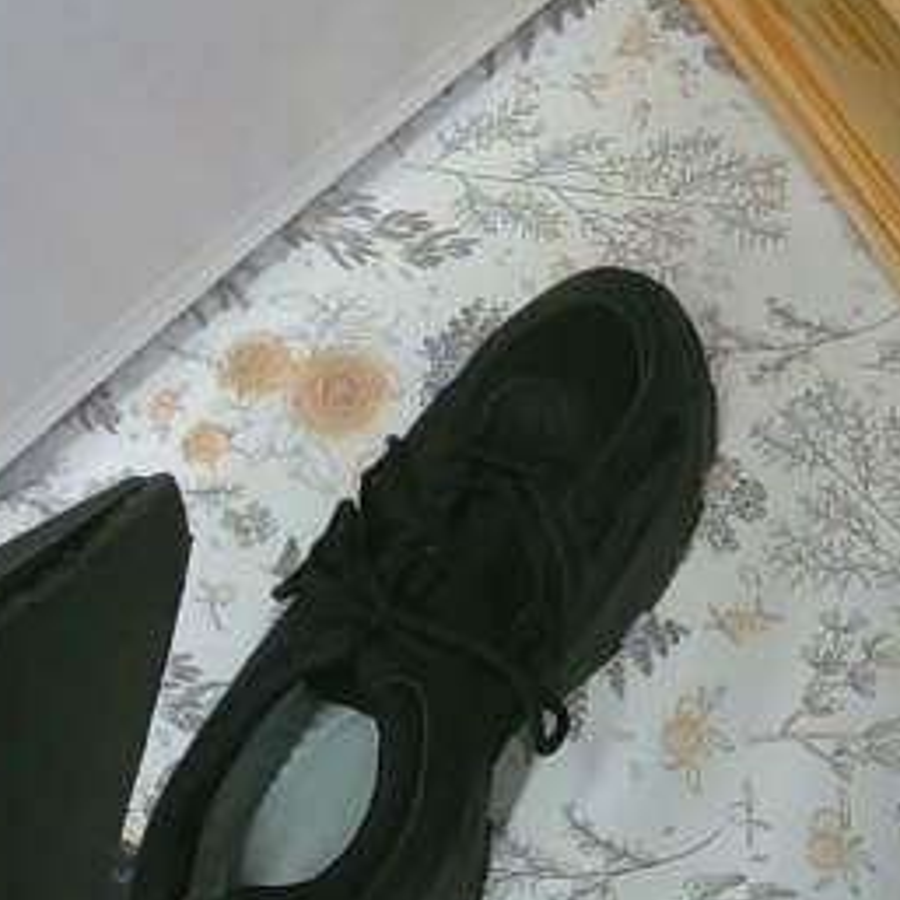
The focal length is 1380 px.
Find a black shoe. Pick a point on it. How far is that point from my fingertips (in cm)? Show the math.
Where the fingertips would meet: at (573, 510), depth ≈ 14.9 cm
Black shoe: at (313, 856), depth ≈ 40.4 cm
Forward = object depth - fingertip depth = 40.4 - 14.9 = 25.5 cm
Right of the fingertips ≈ -7.8 cm
Down from the fingertips ≈ 13.5 cm
Distance = sqrt(forward^2 + right^2 + down^2) = sqrt(25.5^2 + (-7.8)^2 + 13.5^2) = 29.9 cm
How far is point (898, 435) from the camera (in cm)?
49.3
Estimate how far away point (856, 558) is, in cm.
47.4
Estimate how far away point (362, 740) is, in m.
0.419
